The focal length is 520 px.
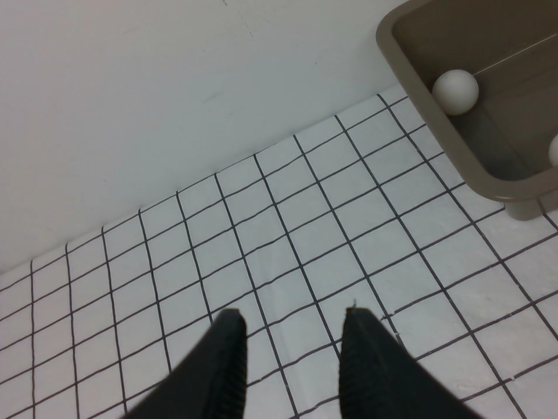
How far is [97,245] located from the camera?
58.0 cm

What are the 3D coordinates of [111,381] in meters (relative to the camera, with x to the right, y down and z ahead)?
(-0.152, 0.156, 0.476)

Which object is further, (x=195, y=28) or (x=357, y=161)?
(x=357, y=161)

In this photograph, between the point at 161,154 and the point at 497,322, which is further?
the point at 161,154

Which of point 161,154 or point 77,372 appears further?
point 161,154

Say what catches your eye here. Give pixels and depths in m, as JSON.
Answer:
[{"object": "box", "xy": [489, 186], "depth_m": 0.341}]

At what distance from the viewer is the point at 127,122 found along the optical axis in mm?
505

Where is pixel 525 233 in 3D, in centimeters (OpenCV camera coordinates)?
(19.1, 1.9, 40.7)

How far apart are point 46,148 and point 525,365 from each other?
0.45 metres

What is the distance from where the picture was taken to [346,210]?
1.583 ft

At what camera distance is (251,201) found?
1.745 feet

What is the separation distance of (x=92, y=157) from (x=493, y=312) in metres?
0.39

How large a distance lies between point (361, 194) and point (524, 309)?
0.561 feet

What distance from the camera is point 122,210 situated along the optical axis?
588 millimetres

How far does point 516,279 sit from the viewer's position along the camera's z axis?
39.1 cm

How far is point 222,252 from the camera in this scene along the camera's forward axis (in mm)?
510

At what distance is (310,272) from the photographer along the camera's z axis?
0.46m

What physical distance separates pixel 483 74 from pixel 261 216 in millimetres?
254
